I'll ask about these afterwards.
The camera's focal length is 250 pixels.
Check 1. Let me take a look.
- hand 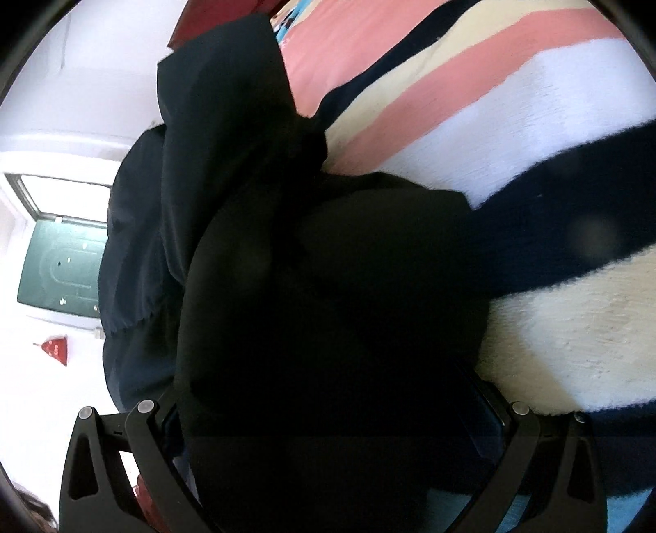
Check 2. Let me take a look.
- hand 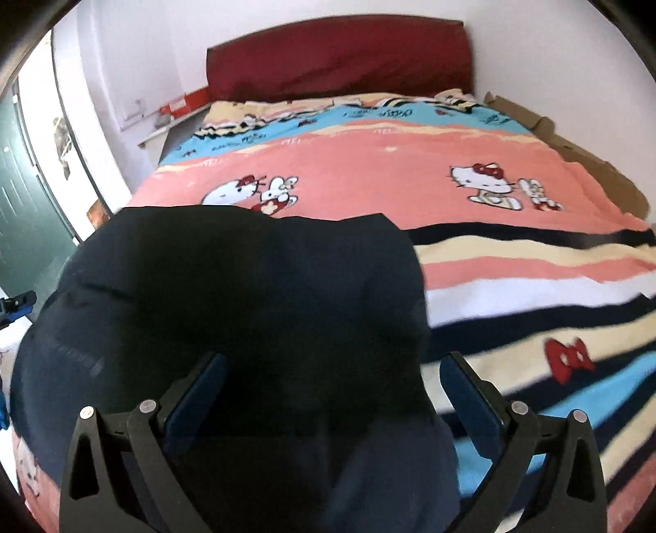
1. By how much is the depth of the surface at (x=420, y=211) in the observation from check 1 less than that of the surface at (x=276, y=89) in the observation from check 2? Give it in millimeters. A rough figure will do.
1004 mm
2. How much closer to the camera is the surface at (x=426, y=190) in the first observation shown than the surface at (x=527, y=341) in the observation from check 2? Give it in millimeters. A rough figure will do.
94 mm
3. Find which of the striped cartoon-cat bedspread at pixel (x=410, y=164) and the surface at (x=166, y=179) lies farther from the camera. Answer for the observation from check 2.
the surface at (x=166, y=179)
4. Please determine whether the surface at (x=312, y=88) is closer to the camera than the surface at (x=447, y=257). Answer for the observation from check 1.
no
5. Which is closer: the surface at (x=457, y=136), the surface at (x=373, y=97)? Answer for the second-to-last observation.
the surface at (x=457, y=136)
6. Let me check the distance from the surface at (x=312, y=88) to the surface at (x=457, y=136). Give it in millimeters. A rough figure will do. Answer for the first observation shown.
210 mm
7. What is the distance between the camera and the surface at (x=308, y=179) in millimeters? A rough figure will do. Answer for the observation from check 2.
500 mm
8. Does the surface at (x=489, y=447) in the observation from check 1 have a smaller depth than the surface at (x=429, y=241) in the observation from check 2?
yes
